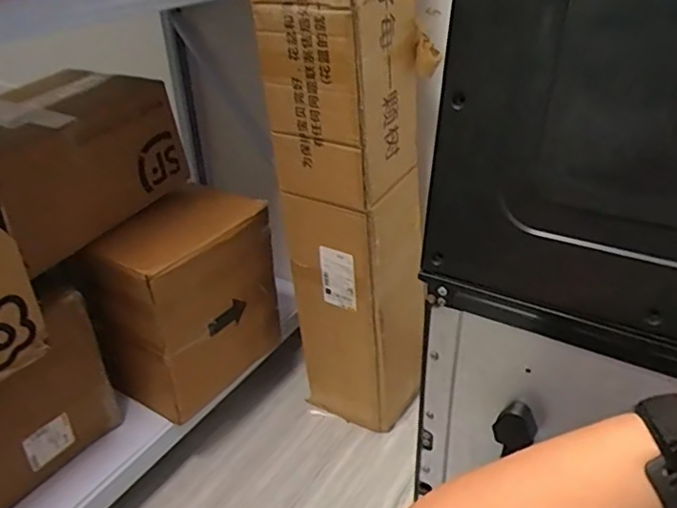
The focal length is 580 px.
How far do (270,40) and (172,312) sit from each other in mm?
500

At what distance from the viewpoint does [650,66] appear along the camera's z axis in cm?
33.6

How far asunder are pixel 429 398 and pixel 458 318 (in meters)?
0.101

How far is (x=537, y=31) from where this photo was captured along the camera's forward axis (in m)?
0.358

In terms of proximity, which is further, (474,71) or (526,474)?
(474,71)

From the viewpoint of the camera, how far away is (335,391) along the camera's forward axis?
4.345 feet

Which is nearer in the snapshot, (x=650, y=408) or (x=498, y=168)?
(x=650, y=408)

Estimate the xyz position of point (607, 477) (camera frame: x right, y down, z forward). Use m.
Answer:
(0.130, 0.108, 0.278)

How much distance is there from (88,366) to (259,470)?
1.368 feet

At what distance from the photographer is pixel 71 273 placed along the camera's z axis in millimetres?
1026

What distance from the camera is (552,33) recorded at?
1.166ft

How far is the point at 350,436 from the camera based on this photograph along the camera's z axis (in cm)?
129.7

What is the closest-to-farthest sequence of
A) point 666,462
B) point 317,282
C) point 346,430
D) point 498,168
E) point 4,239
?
point 666,462 → point 498,168 → point 4,239 → point 317,282 → point 346,430

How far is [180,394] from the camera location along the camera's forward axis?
112.6 cm

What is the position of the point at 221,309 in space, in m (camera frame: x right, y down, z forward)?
(-0.230, 0.110, 1.134)

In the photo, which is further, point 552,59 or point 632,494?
point 552,59

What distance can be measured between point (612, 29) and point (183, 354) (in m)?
0.949

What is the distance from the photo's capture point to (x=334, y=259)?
109.0cm

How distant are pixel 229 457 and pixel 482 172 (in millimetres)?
1063

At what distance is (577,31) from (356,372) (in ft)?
3.302

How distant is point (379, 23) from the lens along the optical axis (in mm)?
870

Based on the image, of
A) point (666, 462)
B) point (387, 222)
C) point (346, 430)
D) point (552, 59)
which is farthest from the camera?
point (346, 430)

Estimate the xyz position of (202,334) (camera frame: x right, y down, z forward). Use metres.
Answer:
(-0.264, 0.157, 1.120)
